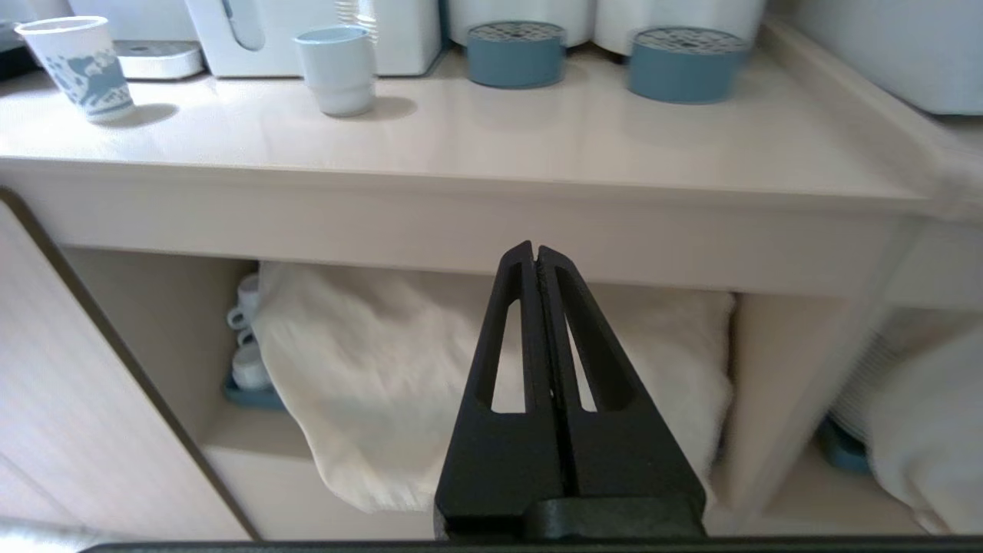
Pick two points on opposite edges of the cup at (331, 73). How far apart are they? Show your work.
Physical span ~ 7.4 cm
Opposite edges: (305, 80), (375, 62)
Span in the image = sqrt((375 - 305)**2 + (80 - 62)**2) = 72 px
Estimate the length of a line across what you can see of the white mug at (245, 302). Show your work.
Physical span ~ 10.5 cm
Opposite edges: (235, 329), (257, 273)
Span in the image = sqrt((257 - 235)**2 + (329 - 273)**2) = 60 px
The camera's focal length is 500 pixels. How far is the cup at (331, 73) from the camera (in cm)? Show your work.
Depth = focal length * physical span / span in the image = 500 * 7.4 / 72 = 51.4 cm
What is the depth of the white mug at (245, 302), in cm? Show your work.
Depth = focal length * physical span / span in the image = 500 * 10.5 / 60 = 87.5 cm
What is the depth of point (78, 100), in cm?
53.5
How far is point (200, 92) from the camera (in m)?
0.622
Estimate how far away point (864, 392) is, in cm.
68.5
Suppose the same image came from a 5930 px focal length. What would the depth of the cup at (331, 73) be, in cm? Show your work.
Depth = focal length * physical span / span in the image = 5930 * 7.4 / 72 = 609.5 cm
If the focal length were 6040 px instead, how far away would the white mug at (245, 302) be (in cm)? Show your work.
Depth = focal length * physical span / span in the image = 6040 * 10.5 / 60 = 1057.0 cm
